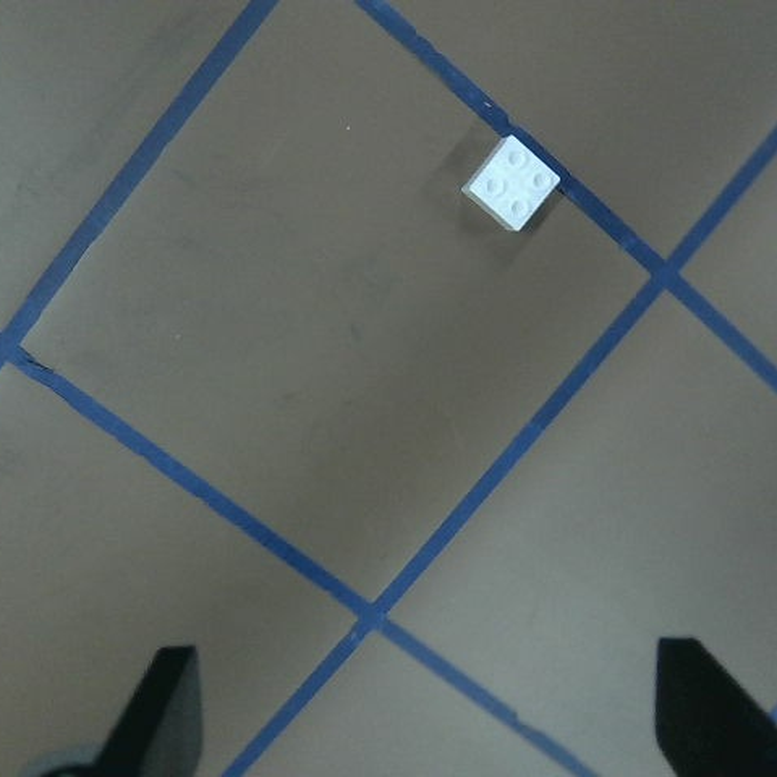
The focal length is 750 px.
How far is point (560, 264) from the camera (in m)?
0.388
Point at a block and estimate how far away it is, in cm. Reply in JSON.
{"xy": [513, 182], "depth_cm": 35.6}
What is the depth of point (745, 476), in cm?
42.2
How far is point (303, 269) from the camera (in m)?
0.375
